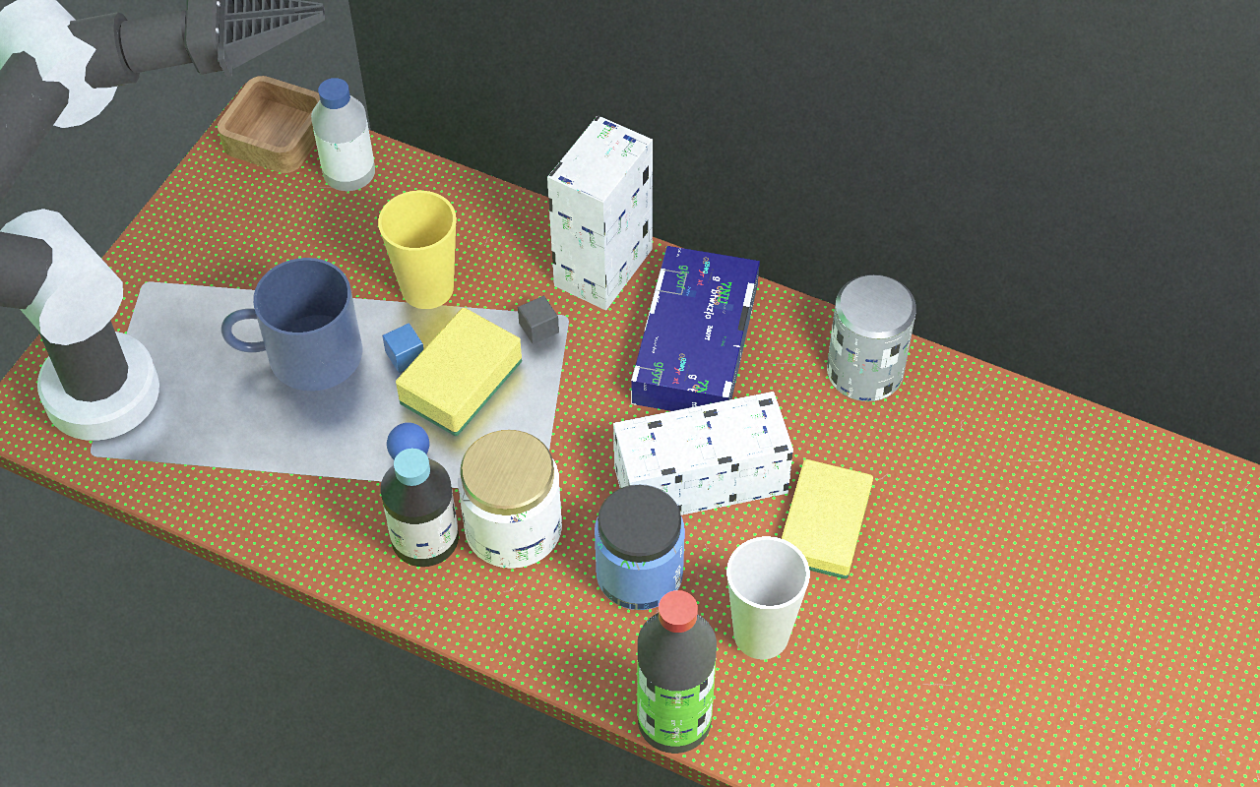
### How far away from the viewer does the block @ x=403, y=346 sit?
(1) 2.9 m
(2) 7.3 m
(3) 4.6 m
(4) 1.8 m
4

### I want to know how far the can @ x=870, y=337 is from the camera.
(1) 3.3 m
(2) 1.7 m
2

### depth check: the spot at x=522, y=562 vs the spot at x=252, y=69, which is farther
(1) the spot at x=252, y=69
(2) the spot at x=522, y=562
1

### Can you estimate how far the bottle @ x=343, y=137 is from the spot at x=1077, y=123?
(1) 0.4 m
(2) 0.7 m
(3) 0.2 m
2

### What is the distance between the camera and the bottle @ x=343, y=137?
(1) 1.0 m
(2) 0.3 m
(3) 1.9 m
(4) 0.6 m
3

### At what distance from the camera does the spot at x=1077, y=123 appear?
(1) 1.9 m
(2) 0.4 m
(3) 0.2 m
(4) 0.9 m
1

